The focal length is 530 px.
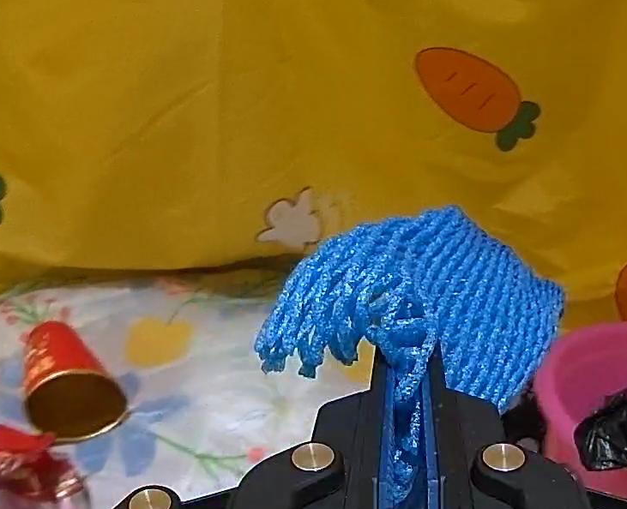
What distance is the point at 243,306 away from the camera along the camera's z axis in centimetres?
47.8

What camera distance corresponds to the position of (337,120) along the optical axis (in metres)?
0.47

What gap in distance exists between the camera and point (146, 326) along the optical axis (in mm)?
449

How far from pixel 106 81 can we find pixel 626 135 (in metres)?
0.55

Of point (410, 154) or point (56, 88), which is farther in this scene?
point (410, 154)

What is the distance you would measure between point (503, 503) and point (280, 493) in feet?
0.11

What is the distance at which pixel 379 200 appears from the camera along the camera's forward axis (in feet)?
1.72

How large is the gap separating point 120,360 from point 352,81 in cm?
32.6

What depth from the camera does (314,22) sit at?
41.7 cm

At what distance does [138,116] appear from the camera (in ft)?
1.21

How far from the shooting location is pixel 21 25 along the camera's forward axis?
339 mm

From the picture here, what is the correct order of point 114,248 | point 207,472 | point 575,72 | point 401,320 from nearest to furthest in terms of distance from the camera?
point 401,320, point 207,472, point 114,248, point 575,72

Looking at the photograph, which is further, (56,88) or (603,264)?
(603,264)

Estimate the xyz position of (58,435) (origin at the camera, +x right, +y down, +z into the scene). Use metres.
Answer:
(-0.191, 0.131, 0.334)

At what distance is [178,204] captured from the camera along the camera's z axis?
1.385 ft

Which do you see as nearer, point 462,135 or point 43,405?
point 43,405

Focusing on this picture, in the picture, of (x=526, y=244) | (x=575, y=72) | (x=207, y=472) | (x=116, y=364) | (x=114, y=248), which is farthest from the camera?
(x=526, y=244)

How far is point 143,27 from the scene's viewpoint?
330mm

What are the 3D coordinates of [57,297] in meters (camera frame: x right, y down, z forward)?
(-0.243, 0.042, 0.450)

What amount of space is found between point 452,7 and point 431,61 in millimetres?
62

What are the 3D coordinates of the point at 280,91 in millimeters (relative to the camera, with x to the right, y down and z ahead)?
(-28, -125, 391)

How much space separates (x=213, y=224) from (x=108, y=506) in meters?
0.24

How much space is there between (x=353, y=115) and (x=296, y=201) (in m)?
0.11
